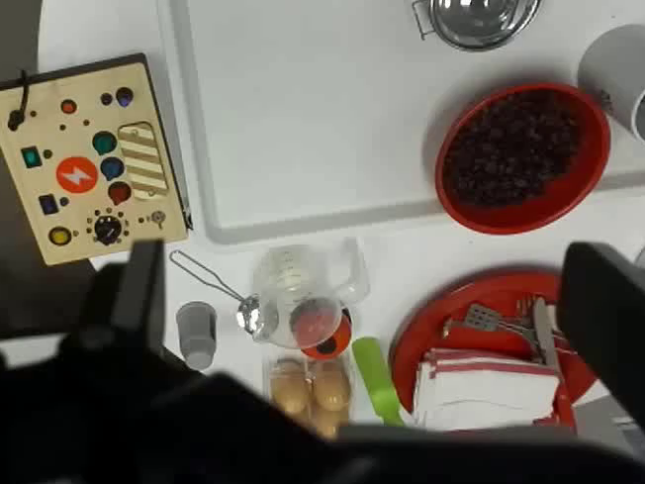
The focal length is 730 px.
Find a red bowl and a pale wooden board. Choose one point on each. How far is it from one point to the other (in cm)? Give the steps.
Red bowl: pixel (582, 176), depth ≈ 69.9 cm
Pale wooden board: pixel (52, 147), depth ≈ 70.8 cm
Gap across the image ≈ 51.3 cm
Depth gap = 70.8 − 69.9 = 0.9 cm
Distance = √(gap across the image² + depth gap²) = √(51.3² + 0.9²) = 51.3 cm
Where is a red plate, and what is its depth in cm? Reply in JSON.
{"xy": [427, 323], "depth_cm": 82.3}
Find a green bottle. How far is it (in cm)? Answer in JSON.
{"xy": [375, 375], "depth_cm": 81.6}
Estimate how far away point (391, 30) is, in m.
0.669
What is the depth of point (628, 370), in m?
0.133
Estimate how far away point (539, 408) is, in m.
0.863
